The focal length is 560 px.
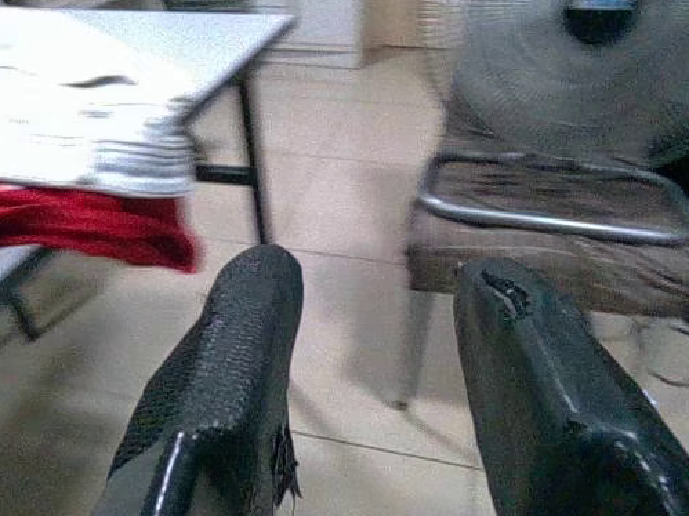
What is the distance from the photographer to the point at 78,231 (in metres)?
0.336

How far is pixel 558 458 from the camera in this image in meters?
0.062

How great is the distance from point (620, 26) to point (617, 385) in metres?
0.798

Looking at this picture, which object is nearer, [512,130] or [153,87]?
[153,87]

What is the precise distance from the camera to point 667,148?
0.872 meters

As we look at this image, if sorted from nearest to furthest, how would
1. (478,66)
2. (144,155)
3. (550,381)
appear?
(550,381) < (144,155) < (478,66)

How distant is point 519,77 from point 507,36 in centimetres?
6.3

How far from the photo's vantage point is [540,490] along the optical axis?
0.066 metres

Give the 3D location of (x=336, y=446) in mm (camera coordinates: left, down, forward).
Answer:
(16, 336, 1016)

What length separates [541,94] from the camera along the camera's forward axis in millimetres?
794

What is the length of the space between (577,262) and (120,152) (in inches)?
25.40

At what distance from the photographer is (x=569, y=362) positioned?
0.220 ft

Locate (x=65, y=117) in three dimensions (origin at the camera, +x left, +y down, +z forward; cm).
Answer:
(17.9, -9.0, 35.3)

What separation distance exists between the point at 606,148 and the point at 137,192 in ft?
2.520

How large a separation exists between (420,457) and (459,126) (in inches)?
23.89

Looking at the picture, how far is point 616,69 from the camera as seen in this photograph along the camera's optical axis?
0.759 meters

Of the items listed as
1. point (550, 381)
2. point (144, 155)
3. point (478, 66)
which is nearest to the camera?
point (550, 381)

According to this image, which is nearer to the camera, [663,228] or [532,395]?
[532,395]

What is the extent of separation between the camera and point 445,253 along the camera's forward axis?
82.3cm

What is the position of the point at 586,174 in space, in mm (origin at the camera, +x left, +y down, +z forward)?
(-412, -143, 965)

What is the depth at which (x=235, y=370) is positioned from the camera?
0.063m

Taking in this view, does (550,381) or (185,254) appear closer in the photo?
(550,381)

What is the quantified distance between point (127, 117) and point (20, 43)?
151 millimetres
